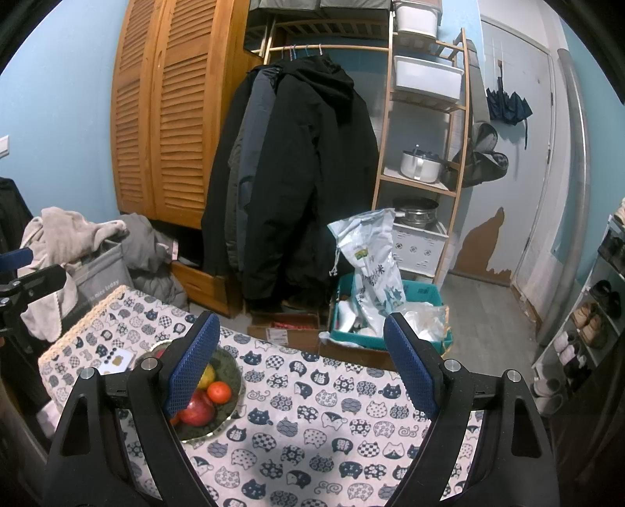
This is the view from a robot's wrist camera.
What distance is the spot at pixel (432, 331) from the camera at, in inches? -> It's 23.0in away.
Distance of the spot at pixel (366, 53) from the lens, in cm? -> The camera is 78.0cm from the spot at pixel (366, 53).
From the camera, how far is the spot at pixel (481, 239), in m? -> Approximately 1.378m.
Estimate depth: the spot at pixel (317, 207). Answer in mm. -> It's 667mm away.
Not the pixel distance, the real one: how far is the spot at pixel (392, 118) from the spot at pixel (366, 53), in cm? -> Looks like 34.3cm.
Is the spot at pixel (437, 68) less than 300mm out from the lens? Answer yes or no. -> No.
